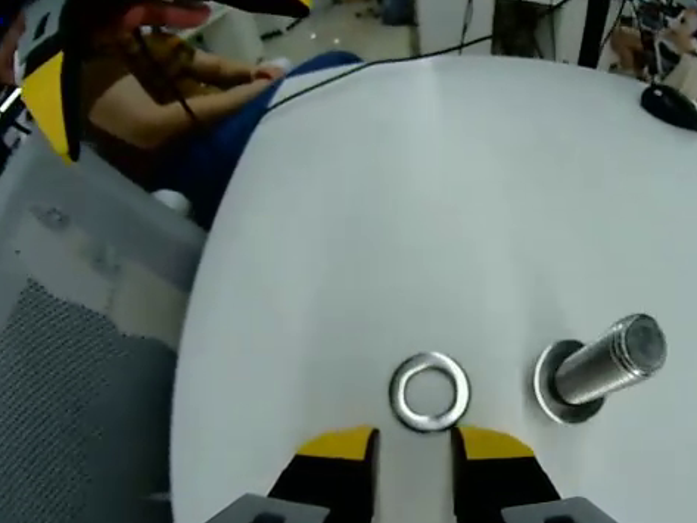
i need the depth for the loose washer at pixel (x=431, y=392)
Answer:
Its depth is about 12.3 cm.
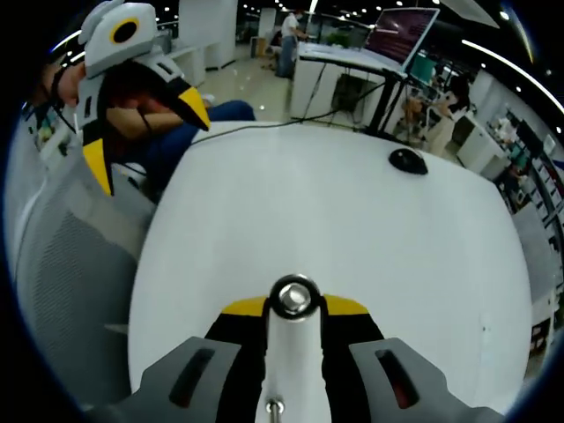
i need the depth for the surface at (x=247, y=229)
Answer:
Its depth is about 23.7 cm.
